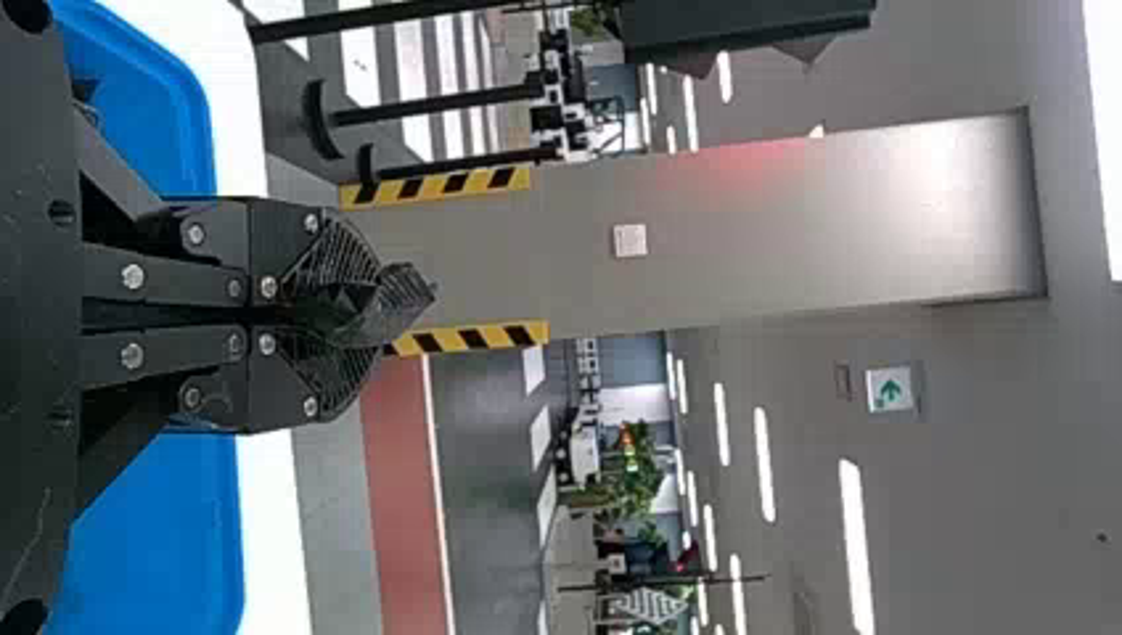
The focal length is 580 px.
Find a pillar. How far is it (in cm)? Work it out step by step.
Position in the image: (795, 226)
Edge pixels: (686, 153), (702, 324)
Size in pixels = √((702 − 686)² + (324 − 153)²) = 172 px
Actual size ≈ 67.7 cm
Distance = focal length × actual size ÷ size in pixels = 580 × 67.7 ÷ 172 = 228.3 cm
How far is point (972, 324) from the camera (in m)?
2.583
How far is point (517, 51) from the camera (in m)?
7.270
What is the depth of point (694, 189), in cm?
224.4
